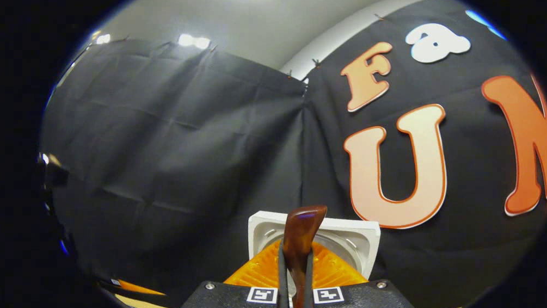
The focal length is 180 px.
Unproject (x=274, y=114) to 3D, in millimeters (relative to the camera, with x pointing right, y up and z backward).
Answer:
(2, 190, -724)

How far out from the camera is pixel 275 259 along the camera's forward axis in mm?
98

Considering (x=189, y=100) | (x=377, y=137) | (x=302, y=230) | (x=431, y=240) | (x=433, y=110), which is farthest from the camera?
(x=189, y=100)

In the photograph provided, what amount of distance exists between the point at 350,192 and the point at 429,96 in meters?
0.34

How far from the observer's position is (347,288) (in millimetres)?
53

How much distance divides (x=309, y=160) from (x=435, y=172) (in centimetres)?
46.6

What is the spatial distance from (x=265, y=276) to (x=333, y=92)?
633 mm

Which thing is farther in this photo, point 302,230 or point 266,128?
point 266,128

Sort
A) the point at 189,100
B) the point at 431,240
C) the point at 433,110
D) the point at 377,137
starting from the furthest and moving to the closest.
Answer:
1. the point at 189,100
2. the point at 377,137
3. the point at 433,110
4. the point at 431,240

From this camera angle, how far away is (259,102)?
28.55 inches

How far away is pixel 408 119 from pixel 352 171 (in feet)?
0.68

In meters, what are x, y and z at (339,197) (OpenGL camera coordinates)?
(0.191, -0.143, -0.469)

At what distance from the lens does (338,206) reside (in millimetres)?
467

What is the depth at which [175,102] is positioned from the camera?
0.54 m

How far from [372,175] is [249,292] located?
39.7 cm

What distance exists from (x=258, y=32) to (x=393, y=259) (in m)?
1.81

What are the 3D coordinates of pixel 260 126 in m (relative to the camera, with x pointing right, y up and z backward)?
(-0.051, 0.124, -0.684)

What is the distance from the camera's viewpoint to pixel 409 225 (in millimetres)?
242

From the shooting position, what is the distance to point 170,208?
46.9 cm

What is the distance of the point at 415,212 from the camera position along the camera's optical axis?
0.784 feet

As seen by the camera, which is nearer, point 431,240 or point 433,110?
point 431,240

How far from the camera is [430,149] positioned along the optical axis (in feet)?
0.79

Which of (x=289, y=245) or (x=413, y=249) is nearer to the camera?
(x=289, y=245)
